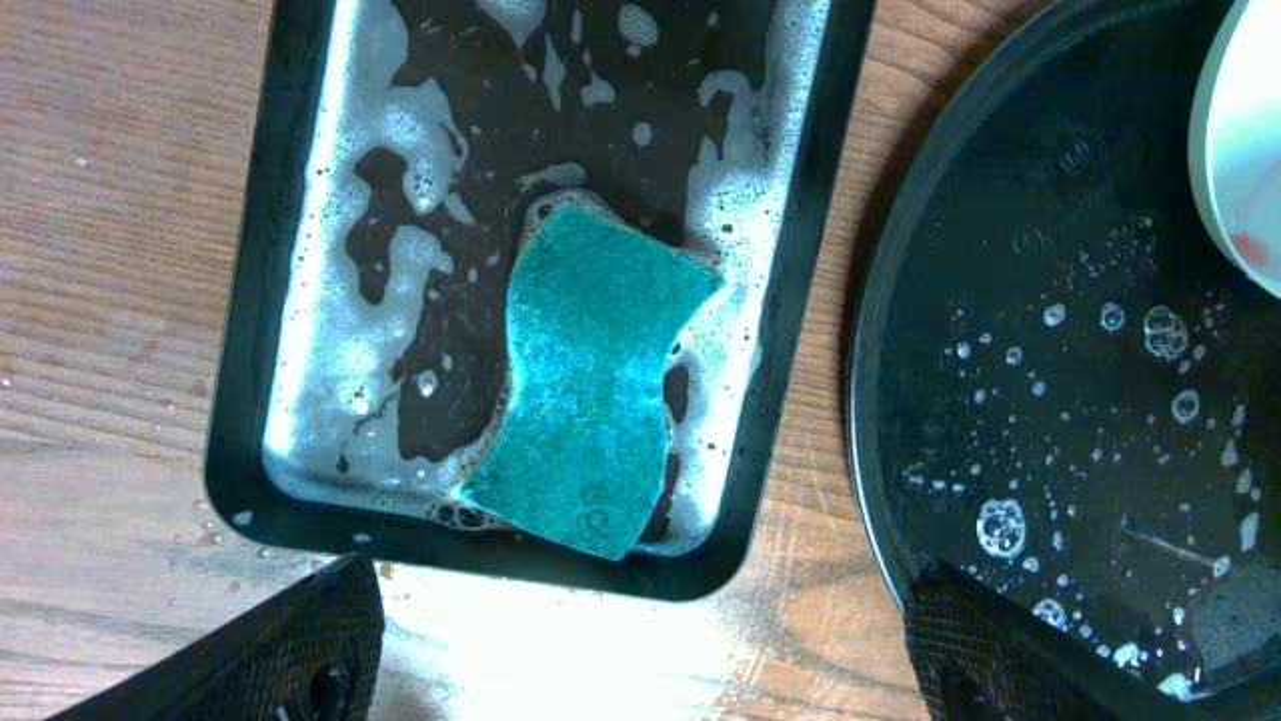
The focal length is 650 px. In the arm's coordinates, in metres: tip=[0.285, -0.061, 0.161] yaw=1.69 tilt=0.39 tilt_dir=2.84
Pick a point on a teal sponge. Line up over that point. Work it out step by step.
Teal sponge: pixel (591, 381)
Spot straight below the gripper: (578, 415)
Offset right in the image ≈ 0.004 m
Offset up in the image ≈ 0.012 m
Image right, in the arm's axes = (cos(yaw), sin(yaw)) = (cos(1.69), sin(1.69)) = (-0.119, 0.993)
Image up, in the arm's axes = (-sin(yaw), cos(yaw)) = (-0.993, -0.119)
Move = offset right × image right + offset up × image up = 0.004 × (-0.119, 0.993) + 0.012 × (-0.993, -0.119) = (-0.012, 0.003) m
Goal = tip + move = (0.285, -0.061) + (-0.012, 0.003) = (0.273, -0.058) m
Length of the move = √((-0.012)² + 0.003²) = 0.012 m
Lined up to begin with (within 0.02 m)? 0.012 < 0.02, so yes
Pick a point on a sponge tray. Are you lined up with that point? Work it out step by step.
Sponge tray: pixel (237, 431)
Spot straight below the gripper: (578, 415)
Offset right in the image ≈ -0.120 m
Offset up in the image ≈ -0.007 m
Image right, in the arm's axes = (cos(yaw), sin(yaw)) = (cos(1.69), sin(1.69)) = (-0.119, 0.993)
Image up, in the arm's axes = (-sin(yaw), cos(yaw)) = (-0.993, -0.119)
Move = offset right × image right + offset up × image up = -0.120 × (-0.119, 0.993) + (-0.007) × (-0.993, -0.119) = (0.021, -0.118) m
Goal = tip + move = (0.285, -0.061) + (0.021, -0.118) = (0.306, -0.179) m
Length of the move = √(0.021² + (-0.118)²) = 0.120 m
Lined up (within 0.02 m)? 0.120 ≥ 0.02, so no
